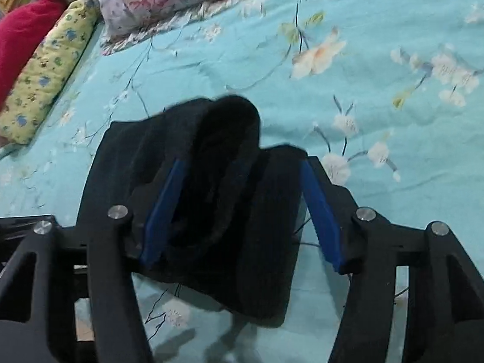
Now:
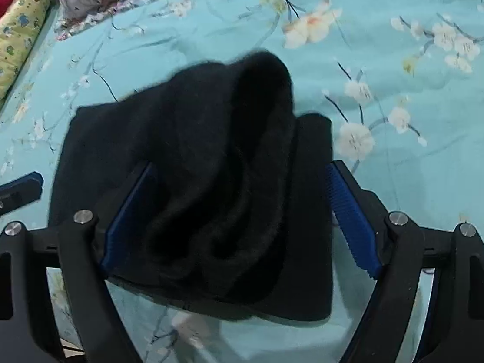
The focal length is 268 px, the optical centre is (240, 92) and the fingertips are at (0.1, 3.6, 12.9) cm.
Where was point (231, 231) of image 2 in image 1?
[187, 230]
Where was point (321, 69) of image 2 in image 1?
[317, 101]
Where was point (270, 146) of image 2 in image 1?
[232, 171]
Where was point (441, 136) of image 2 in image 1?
[417, 173]
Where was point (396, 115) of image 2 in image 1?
[376, 149]
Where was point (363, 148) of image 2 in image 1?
[339, 178]
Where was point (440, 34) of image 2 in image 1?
[439, 65]
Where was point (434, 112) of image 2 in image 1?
[416, 148]
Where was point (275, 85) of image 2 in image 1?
[246, 121]
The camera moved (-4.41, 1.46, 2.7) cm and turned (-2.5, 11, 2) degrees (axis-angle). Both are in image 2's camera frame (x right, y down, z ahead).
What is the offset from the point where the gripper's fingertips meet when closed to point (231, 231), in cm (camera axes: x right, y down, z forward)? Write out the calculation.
Match in image 1: (187, 230)
Lens distortion: large, but it has little effect on this depth
With the camera's turn undone = (187, 230) rotated by (2.5, -11, -2) degrees = (138, 226)
Parallax in x = 138 - 231 = -93 px
Pixels from centre = 138 - 240 = -102 px
Depth = (focal length * move right - pixels from centre * move ahead) / parallax = (268 * (-4.41) - (-102) * 2.7) / (-93) = (-1181.88 - (-275.4)) / (-93) = -906.48 / (-93) = 9.7 cm
Right of the camera ≈ -0.4 cm
Down from the camera ≈ 5.6 cm
Offset = (right, down, depth) - fingertips = (-0.4, 5.6, 9.7) - (0.1, 3.6, 12.9) = (-0.5, 2.0, -3.2) cm
Between the fingers? maybe
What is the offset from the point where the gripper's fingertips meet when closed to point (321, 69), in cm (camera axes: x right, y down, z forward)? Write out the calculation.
Match in image 1: (317, 101)
Lens distortion: small
With the camera's turn undone = (317, 101) rotated by (2.5, -11, -2) degrees = (264, 87)
Parallax in x = 264 - 321 = -57 px
Pixels from centre = 264 - 240 = 24 px
Depth = (focal length * move right - pixels from centre * move ahead) / parallax = (268 * (-4.41) - 24 * 2.7) / (-57) = (-1181.88 - 64.8) / (-57) = -1246.68 / (-57) = 21.9 cm
Right of the camera ≈ 6.9 cm
Down from the camera ≈ -1.9 cm
Offset = (right, down, depth) - fingertips = (6.9, -1.9, 21.9) - (0.1, 3.6, 12.9) = (6.8, -5.5, 9.0) cm
Between the fingers? no
